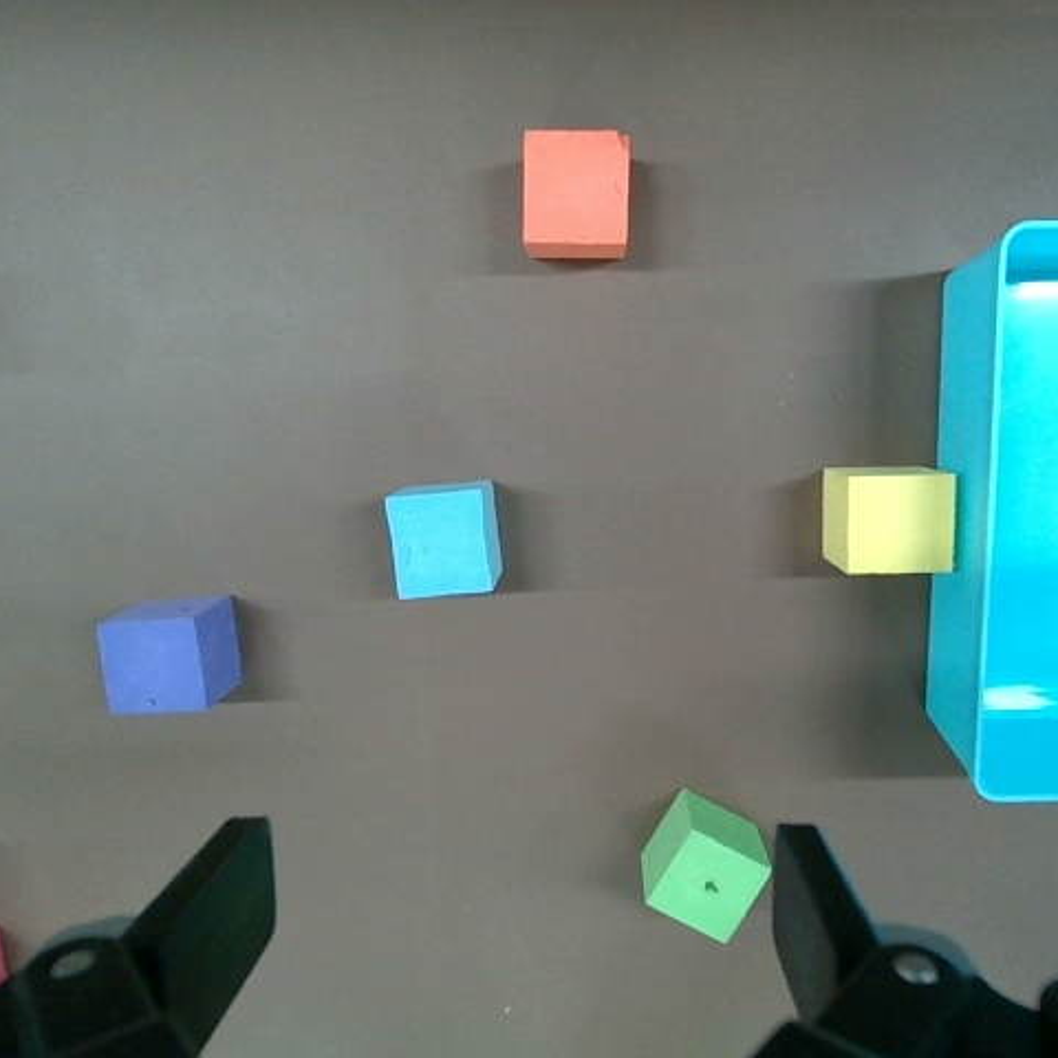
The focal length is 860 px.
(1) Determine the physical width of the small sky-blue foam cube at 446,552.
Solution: The small sky-blue foam cube at 446,552: about 62mm.
